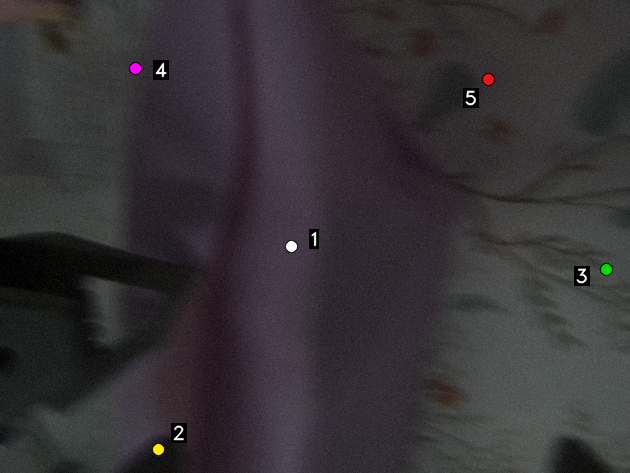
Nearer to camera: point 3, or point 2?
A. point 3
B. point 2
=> B
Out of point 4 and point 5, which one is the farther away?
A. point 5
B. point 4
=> B
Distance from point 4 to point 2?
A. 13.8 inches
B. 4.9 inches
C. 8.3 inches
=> A
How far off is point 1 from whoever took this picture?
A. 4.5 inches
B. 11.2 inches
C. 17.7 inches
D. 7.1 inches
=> A
